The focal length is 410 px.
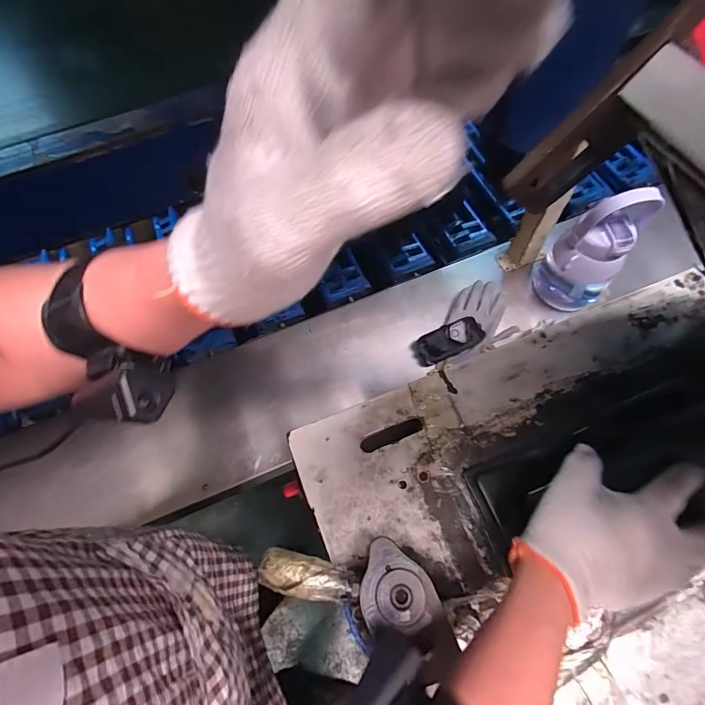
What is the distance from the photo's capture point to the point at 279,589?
1.178 ft

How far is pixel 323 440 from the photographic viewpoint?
483 millimetres

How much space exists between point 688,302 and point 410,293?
403 millimetres

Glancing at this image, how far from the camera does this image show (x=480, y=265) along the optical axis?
0.76 meters

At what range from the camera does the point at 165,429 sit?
0.65m

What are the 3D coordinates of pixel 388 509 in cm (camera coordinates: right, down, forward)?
(4.0, 17.3, 44.8)

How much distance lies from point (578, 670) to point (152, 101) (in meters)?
0.64

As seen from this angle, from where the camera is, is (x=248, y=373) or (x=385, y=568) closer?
(x=385, y=568)

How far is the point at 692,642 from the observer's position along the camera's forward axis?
38.8 centimetres

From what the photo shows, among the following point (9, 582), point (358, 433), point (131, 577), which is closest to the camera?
point (9, 582)

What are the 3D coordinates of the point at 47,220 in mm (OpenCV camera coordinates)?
(-278, -120, 372)

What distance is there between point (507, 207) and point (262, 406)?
659mm

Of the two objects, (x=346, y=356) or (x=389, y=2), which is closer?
(x=389, y=2)

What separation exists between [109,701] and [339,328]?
1.859 ft

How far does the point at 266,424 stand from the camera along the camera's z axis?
65.6cm

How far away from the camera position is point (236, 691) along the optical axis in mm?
358

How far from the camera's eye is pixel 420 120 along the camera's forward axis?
10.3cm

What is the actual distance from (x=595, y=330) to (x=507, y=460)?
22.0cm

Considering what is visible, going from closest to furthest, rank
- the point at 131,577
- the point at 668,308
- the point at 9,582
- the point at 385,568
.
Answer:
1. the point at 9,582
2. the point at 131,577
3. the point at 385,568
4. the point at 668,308

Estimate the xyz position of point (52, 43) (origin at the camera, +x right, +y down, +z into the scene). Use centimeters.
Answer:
(-30.2, -31.0, 40.9)

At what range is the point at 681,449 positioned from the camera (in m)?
0.37

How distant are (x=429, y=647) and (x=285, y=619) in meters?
0.97

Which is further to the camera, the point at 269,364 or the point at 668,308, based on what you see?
the point at 269,364
